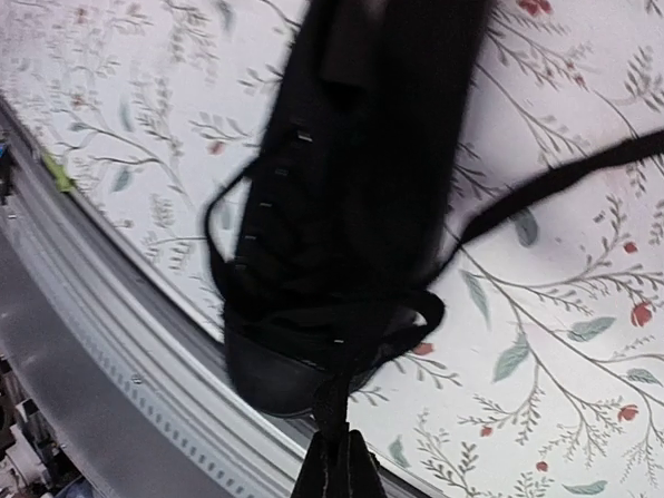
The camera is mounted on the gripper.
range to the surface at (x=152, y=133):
21.9 centimetres
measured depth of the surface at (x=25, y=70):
28.5 centimetres
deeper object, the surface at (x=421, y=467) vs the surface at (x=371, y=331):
the surface at (x=421, y=467)
